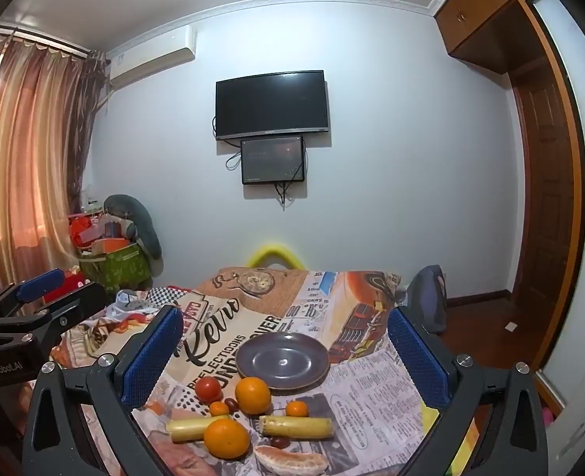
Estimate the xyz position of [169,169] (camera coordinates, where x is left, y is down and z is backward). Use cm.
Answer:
(89.1, -50.3, -155.5)

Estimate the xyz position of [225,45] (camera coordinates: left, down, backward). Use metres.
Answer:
(0.489, -1.445, -1.340)

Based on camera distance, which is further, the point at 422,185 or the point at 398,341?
the point at 422,185

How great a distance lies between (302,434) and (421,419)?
19.9 cm

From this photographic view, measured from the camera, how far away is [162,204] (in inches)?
63.23

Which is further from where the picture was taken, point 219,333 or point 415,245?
point 415,245

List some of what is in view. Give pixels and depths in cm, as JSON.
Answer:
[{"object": "tomato", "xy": [208, 388], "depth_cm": 34.0}, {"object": "newsprint-pattern tablecloth", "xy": [386, 378], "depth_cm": 39.2}, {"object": "plate", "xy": [253, 364], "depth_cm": 44.9}]

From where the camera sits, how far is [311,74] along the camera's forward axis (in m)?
1.30

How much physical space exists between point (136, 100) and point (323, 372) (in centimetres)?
221.0

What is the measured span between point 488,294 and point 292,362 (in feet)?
6.75

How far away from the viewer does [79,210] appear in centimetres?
146.2

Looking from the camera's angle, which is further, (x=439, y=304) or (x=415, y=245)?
(x=415, y=245)

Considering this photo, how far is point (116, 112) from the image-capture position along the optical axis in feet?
4.87

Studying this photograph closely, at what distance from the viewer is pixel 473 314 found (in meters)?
1.45

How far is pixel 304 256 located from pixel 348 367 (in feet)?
3.89

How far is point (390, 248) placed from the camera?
155.5 cm

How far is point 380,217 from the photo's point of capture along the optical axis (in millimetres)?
1520

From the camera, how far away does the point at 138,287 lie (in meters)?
1.58
